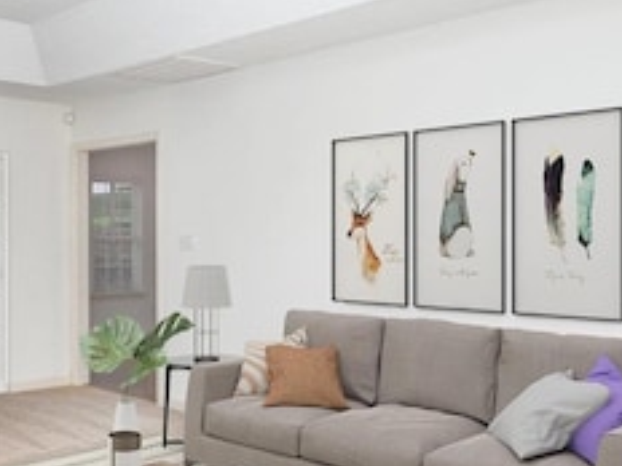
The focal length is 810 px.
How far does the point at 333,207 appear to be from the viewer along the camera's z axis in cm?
507

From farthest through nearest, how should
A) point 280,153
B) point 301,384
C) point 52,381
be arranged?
point 52,381, point 280,153, point 301,384

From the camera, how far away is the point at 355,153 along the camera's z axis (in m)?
4.97

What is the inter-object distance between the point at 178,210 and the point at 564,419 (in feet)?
10.9

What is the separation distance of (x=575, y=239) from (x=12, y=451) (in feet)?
10.9

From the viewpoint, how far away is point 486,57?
4471 mm

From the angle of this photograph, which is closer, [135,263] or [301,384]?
[301,384]

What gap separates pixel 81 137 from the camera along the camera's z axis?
6.67 meters

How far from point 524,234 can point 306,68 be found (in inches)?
67.5

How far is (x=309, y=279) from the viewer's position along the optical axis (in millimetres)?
5192

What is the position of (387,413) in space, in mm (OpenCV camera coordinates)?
(339, 875, 4037)

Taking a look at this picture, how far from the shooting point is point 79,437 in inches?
198

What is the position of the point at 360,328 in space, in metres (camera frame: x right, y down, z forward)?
(0.24, 0.53, 4.58)

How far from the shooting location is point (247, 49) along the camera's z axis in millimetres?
4909

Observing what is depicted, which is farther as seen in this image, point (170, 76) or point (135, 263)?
point (135, 263)

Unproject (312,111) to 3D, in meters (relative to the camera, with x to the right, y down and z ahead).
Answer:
(-0.03, -0.76, 5.17)

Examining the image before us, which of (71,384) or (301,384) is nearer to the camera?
(301,384)

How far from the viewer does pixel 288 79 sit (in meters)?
5.28

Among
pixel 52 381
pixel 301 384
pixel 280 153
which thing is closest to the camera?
pixel 301 384

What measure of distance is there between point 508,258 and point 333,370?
3.46 ft

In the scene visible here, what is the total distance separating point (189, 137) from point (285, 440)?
2.66m

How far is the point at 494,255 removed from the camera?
14.6 ft

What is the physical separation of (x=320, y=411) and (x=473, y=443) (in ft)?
2.79
